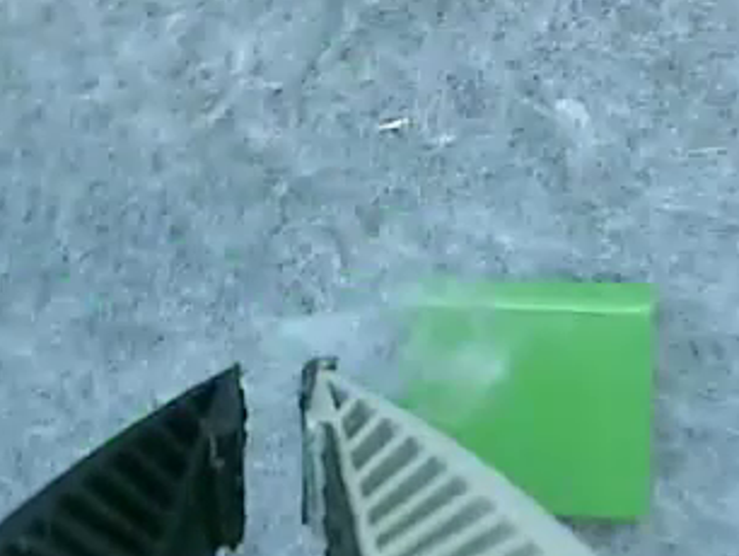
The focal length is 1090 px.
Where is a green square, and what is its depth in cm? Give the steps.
Pixel: (530, 371)
Edges: (399, 396), (650, 401)
Size in pixels = √((650 - 399)² + (401 - 396)²) = 251 px
Real size ≈ 3.6 cm
Distance from the camera = focal length × real size / size in pixels = 1090 × 3.6 / 251 = 15.6 cm
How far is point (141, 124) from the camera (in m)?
0.17
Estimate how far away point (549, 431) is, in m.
0.16
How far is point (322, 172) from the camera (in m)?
0.16
